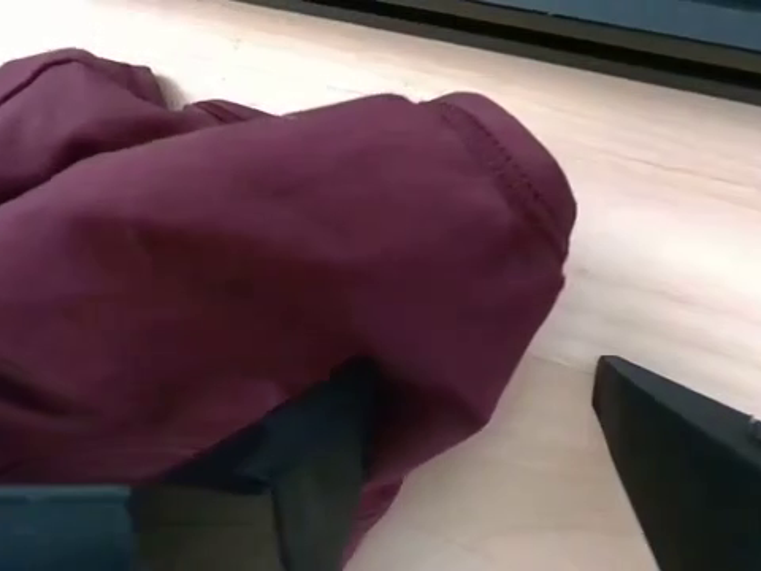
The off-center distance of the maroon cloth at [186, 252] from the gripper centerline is 5.8 cm to the left.
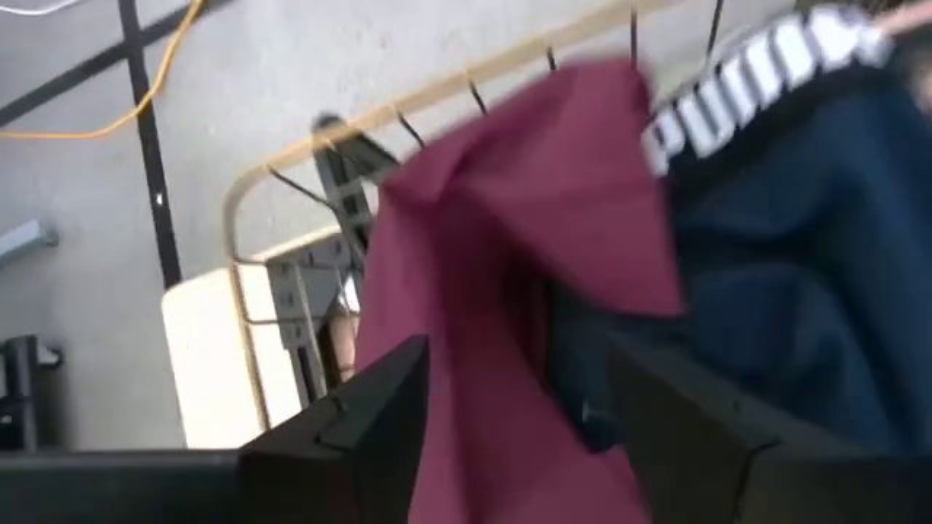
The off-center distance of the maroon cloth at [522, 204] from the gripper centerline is 0.8 cm to the right.
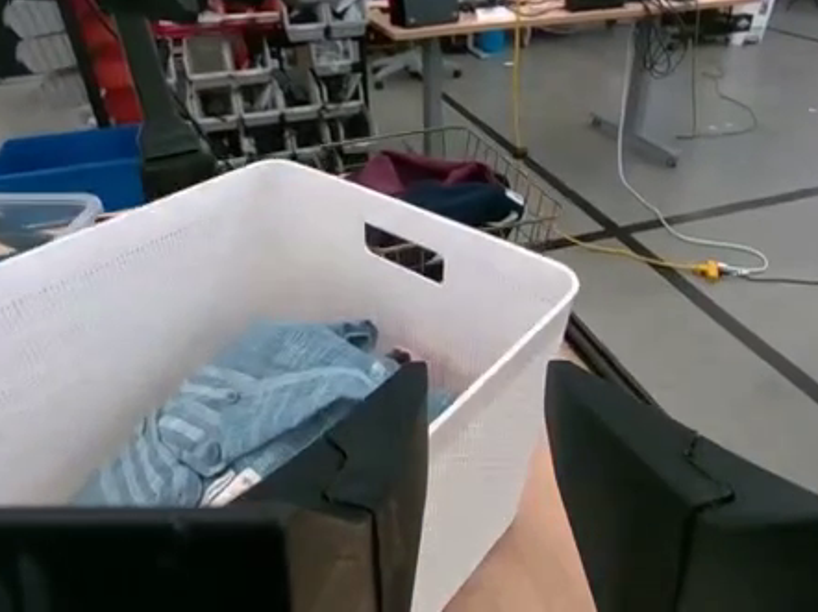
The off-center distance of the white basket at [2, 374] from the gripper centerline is 28.4 cm to the left.
